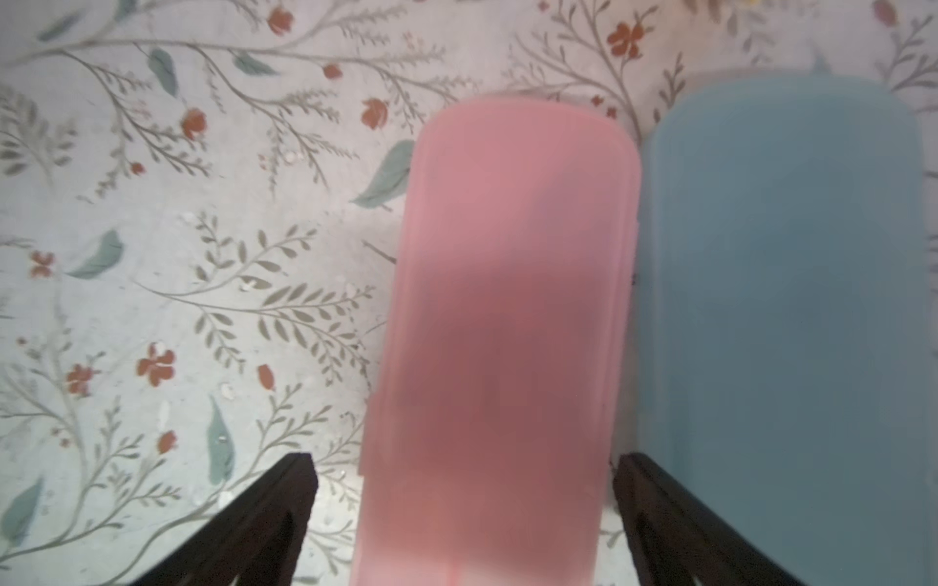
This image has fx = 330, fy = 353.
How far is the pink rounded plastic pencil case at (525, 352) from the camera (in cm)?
11.7
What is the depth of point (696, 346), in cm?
11.2
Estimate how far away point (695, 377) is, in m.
0.111
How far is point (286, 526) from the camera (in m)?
0.087
